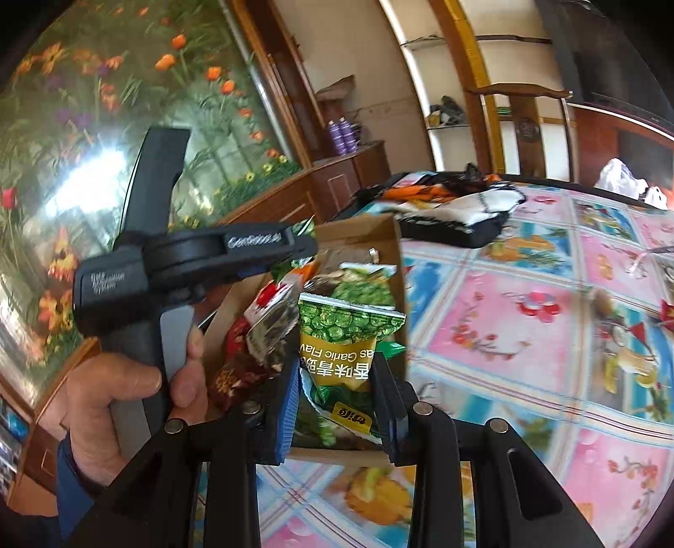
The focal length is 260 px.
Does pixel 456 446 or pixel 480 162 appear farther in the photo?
pixel 480 162

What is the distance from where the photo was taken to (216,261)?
108 mm

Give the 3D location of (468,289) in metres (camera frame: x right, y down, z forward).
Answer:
(0.141, -0.002, 0.243)

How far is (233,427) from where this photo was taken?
0.07 m

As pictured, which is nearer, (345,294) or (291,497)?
(291,497)

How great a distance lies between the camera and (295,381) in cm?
10.0

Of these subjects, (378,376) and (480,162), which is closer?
(378,376)

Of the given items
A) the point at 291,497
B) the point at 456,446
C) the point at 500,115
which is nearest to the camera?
the point at 456,446

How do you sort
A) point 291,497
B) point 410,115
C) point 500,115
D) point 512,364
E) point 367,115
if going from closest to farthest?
point 291,497, point 512,364, point 500,115, point 410,115, point 367,115

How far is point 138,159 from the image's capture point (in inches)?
3.68

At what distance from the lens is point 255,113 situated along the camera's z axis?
1.06 m

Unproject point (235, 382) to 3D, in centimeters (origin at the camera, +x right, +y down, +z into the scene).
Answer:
(-8.4, 7.9, 20.3)

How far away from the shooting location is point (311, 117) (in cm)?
131.5

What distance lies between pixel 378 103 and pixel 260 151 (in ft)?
2.79

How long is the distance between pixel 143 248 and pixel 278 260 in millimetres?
74

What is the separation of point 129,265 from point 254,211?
1.08 m

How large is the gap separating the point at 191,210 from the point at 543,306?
1.13 m

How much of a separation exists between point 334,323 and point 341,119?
1.51 m

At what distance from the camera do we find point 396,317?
0.11 meters

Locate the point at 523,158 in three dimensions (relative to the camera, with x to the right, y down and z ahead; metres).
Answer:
(0.732, -0.508, 0.693)

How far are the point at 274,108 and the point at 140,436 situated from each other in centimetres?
145.9

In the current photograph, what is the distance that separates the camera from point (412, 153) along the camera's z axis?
1441 millimetres

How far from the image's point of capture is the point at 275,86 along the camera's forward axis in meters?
1.01
